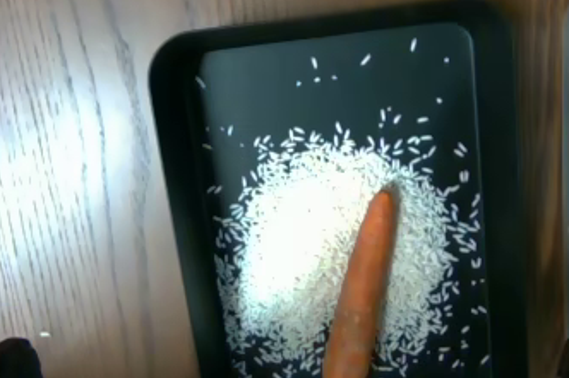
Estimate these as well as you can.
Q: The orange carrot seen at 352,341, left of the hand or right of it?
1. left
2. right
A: 2
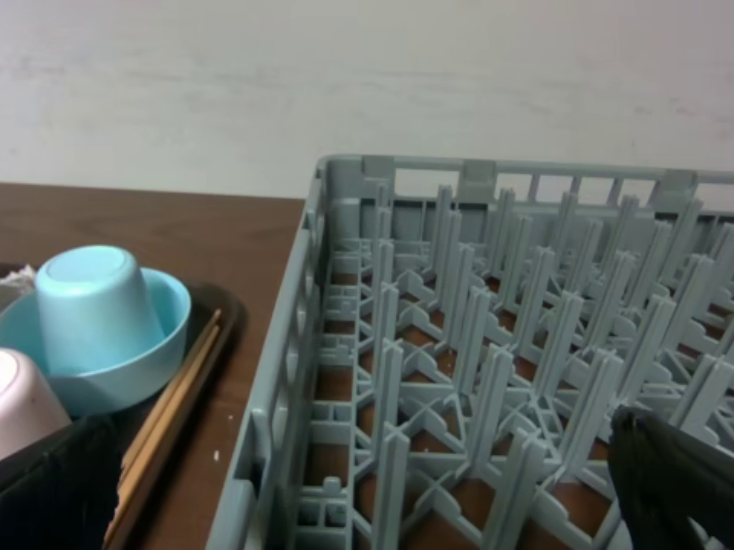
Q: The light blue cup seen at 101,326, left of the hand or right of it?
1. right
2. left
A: 2
